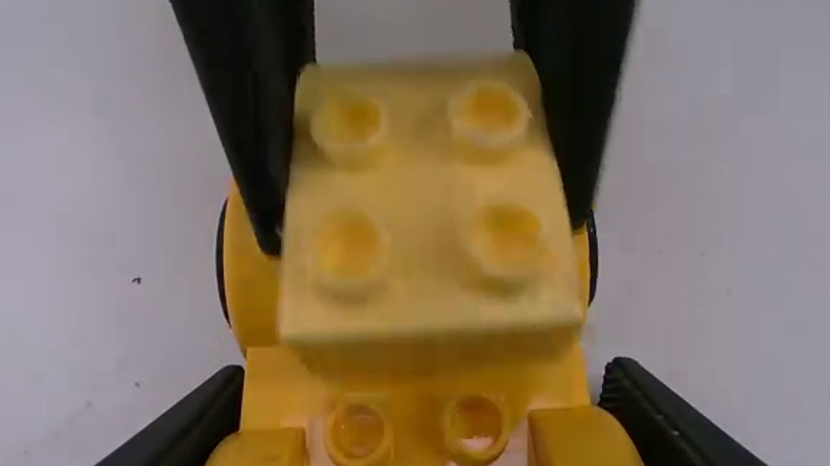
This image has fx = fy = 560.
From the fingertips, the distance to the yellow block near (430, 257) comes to 3.8 centimeters.
